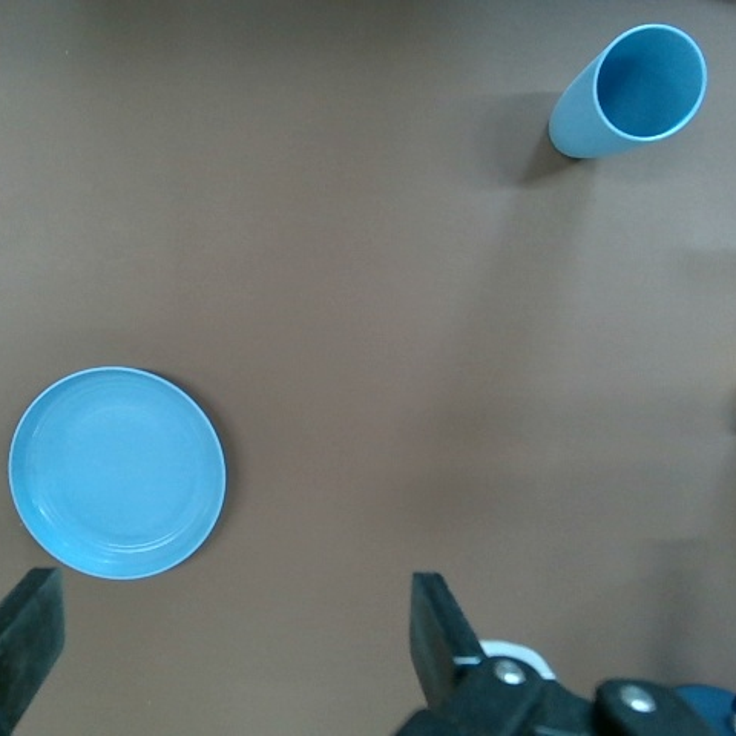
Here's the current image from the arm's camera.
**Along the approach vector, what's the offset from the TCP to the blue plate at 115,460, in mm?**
389 millimetres

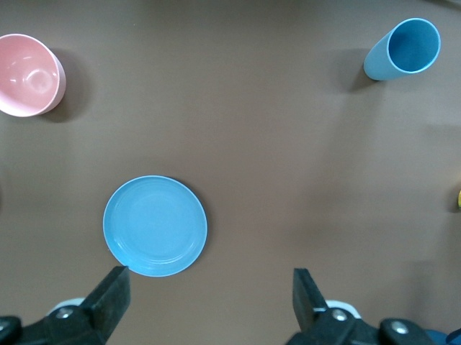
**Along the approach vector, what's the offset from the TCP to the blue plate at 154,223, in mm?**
377 millimetres

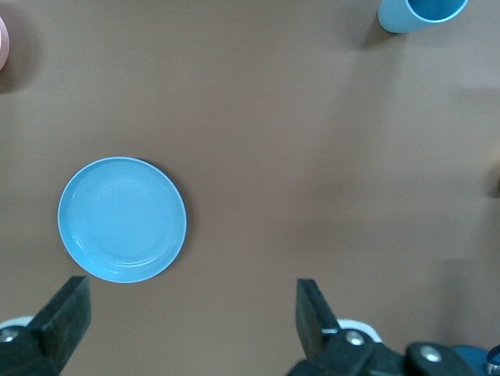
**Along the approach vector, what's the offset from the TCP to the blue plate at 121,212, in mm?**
389 millimetres

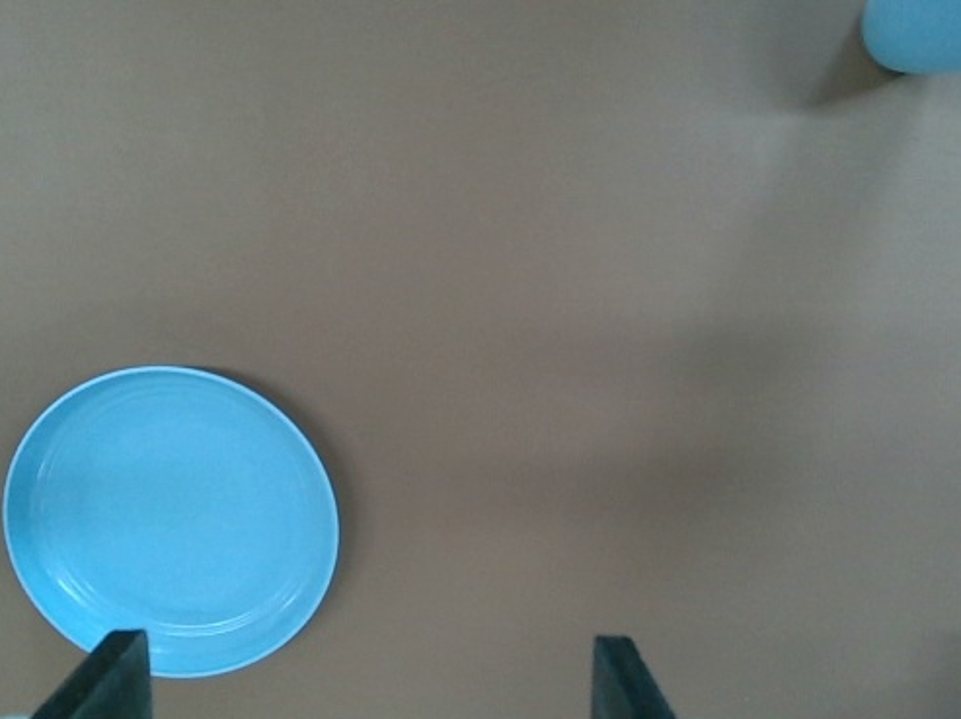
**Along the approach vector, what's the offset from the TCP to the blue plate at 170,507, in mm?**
300 millimetres

